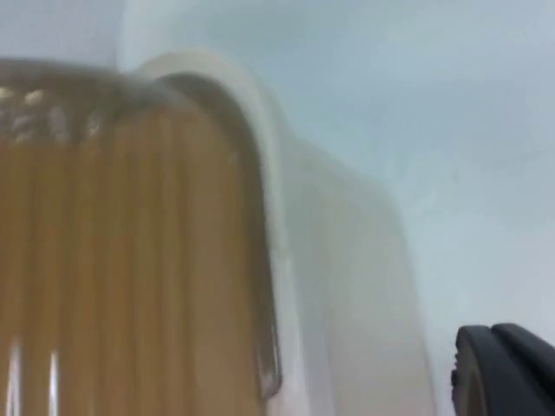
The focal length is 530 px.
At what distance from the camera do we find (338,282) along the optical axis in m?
0.246

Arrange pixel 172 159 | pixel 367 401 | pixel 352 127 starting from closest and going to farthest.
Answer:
1. pixel 172 159
2. pixel 367 401
3. pixel 352 127

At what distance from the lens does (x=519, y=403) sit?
0.089 meters

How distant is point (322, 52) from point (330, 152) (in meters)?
0.069

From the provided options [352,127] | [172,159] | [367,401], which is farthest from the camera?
[352,127]

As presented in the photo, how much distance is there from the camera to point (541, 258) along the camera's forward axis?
23.6cm

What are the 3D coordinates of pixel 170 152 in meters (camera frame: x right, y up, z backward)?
(-0.039, 0.023, -0.190)

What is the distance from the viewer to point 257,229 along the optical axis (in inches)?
7.70

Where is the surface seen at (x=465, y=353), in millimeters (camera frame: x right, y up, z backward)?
(37, -27, -108)

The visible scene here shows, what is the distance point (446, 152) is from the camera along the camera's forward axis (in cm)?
27.4

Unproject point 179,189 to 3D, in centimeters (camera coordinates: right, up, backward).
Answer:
(-3.5, 1.0, -18.5)

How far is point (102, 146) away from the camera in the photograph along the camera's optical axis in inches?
7.35

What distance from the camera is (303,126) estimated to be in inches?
13.28

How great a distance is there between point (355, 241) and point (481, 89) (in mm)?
99

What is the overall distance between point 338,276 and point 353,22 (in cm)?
16.8

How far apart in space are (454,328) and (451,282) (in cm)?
2.2

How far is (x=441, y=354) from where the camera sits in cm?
25.6

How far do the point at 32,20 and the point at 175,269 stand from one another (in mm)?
409

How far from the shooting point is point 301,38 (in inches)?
13.90

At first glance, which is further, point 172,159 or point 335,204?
point 335,204

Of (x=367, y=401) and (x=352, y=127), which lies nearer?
(x=367, y=401)
